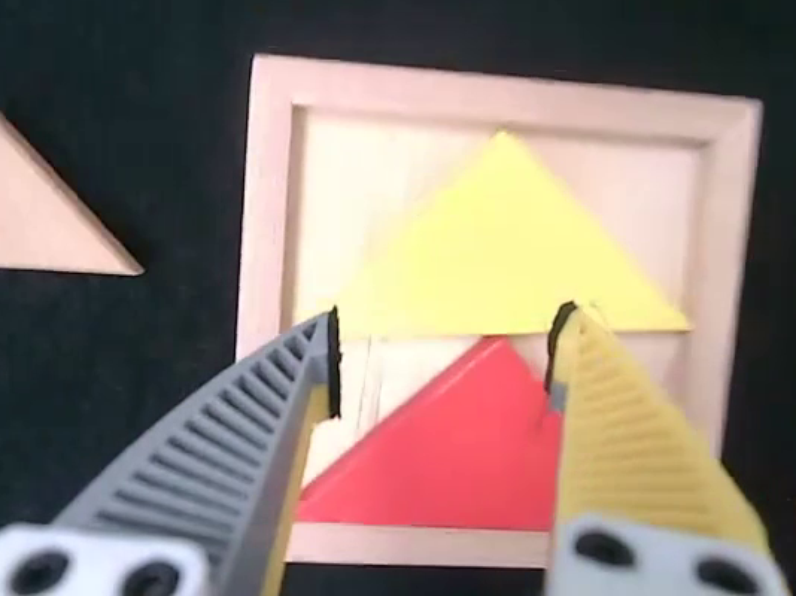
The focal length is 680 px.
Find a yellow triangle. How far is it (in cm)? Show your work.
Position in the image: (501, 246)
Edge pixels: (508, 134), (513, 332)
Size in the image = √((513 - 508)² + (332 - 134)²) = 198 px
True size ≈ 4.7 cm
Distance = focal length · true size / size in the image = 680 · 4.7 / 198 = 16.1 cm
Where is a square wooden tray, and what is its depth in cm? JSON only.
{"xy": [352, 142], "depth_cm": 15.6}
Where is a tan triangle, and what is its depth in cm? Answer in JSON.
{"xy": [35, 224], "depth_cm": 15.2}
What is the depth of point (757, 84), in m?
0.165
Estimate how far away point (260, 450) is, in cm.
9.0
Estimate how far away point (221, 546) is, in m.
0.076
